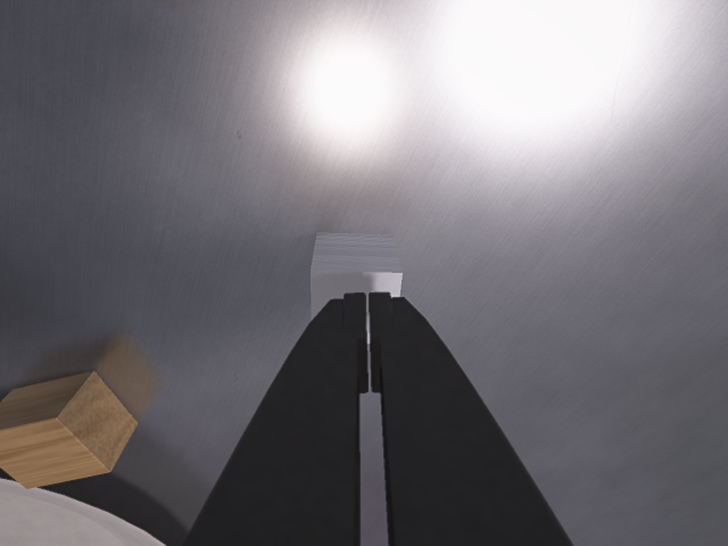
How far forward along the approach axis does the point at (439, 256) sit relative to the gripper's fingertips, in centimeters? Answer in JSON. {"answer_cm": 4.6}
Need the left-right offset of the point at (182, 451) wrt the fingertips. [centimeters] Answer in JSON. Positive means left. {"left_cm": 10.3}
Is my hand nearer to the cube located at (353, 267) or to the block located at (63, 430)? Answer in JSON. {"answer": "cube"}
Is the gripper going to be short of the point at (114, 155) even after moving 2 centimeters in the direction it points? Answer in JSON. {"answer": true}
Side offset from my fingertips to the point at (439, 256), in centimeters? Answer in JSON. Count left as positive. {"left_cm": -3.1}
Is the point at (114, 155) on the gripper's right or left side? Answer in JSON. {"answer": "left"}
